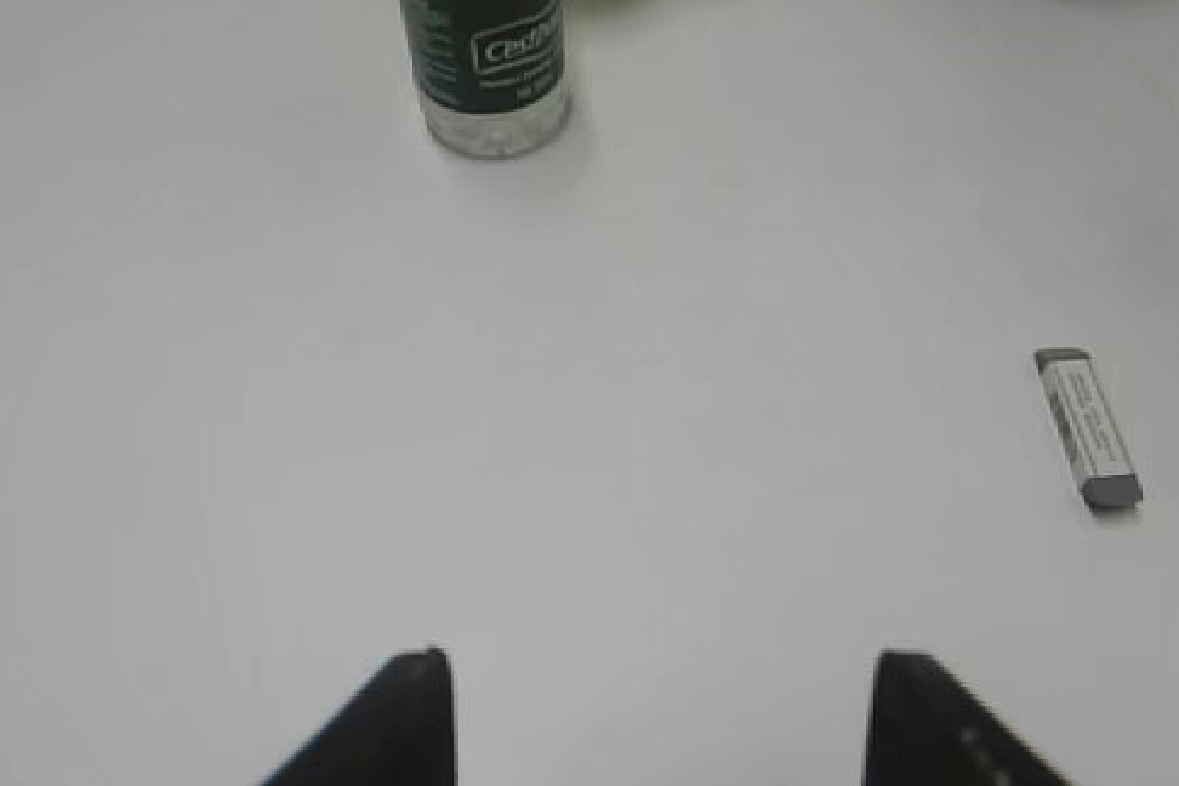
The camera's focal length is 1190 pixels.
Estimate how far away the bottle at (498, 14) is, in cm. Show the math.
True span ≈ 5.7 cm
Edges: (404, 22), (564, 9)
Span in the image = √((564 - 404)² + (22 - 9)²) = 161 px
Distance from the camera = focal length · true span / span in the image = 1190 · 5.7 / 161 = 42.1 cm
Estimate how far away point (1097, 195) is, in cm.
45.9
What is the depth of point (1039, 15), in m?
0.515
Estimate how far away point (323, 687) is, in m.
0.350
